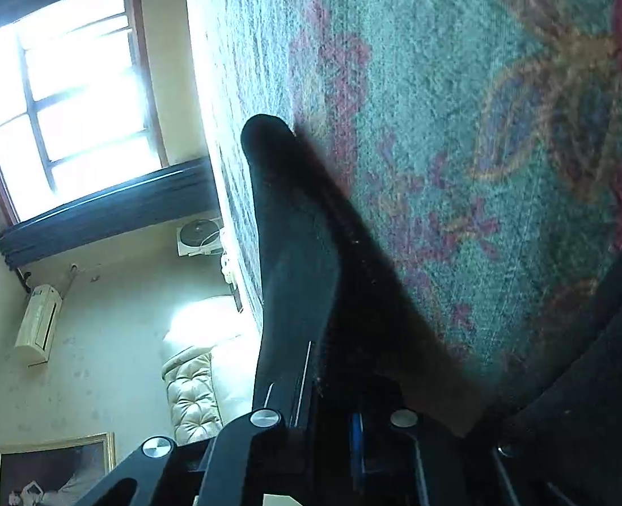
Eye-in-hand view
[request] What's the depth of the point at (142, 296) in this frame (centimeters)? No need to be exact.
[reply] Approximately 269 cm
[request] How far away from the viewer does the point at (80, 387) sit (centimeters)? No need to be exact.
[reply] Approximately 202 cm
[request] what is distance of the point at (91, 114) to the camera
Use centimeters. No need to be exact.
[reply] Approximately 257 cm
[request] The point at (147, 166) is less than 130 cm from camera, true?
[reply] No
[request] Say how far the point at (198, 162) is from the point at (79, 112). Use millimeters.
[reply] Approximately 1312 mm
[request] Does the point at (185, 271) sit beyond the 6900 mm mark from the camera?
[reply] No
